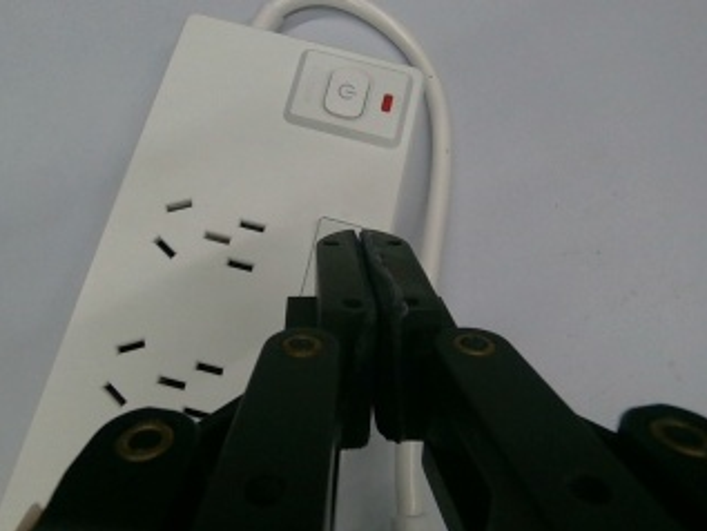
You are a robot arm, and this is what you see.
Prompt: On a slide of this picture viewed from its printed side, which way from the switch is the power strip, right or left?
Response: Left.

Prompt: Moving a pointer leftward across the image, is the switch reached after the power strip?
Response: No.

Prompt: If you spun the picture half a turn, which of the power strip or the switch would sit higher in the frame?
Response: The power strip.

